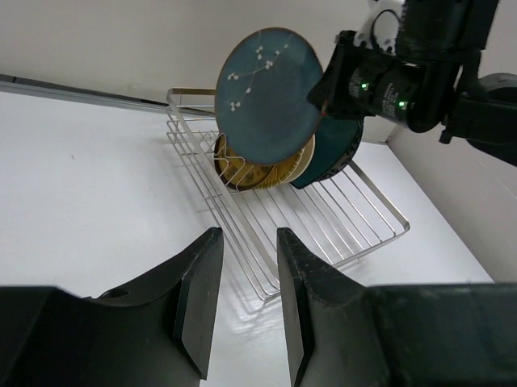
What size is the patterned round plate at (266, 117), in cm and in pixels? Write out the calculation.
True size: about 20.5 cm
Edge pixels: (262, 163), (273, 28)
Size in the image = sqrt((273 - 262)^2 + (163 - 28)^2) = 135 px
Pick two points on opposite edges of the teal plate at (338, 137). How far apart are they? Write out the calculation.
True size: about 6.6 cm
Edge pixels: (315, 148), (347, 164)
Size in the image = sqrt((347 - 315)^2 + (164 - 148)^2) = 36 px
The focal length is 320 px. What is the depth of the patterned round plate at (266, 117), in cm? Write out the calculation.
Depth = focal length * true size / size in the image = 320 * 20.5 / 135 = 48.6 cm
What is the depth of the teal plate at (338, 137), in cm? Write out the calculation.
Depth = focal length * true size / size in the image = 320 * 6.6 / 36 = 58.7 cm
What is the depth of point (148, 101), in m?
0.675
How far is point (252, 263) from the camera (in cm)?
50.8
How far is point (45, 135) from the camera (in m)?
0.510
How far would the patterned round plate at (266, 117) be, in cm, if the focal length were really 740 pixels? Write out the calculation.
Depth = focal length * true size / size in the image = 740 * 20.5 / 135 = 112.4 cm
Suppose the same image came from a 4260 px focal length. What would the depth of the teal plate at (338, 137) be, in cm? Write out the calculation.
Depth = focal length * true size / size in the image = 4260 * 6.6 / 36 = 781.0 cm
